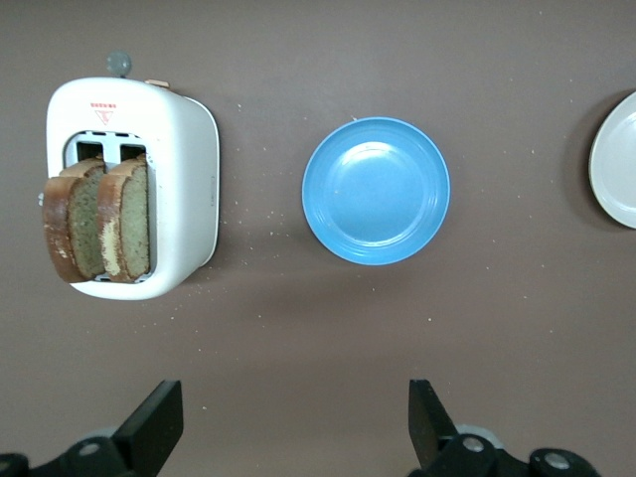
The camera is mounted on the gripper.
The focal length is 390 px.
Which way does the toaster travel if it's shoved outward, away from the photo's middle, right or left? left
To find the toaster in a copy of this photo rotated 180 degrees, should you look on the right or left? right
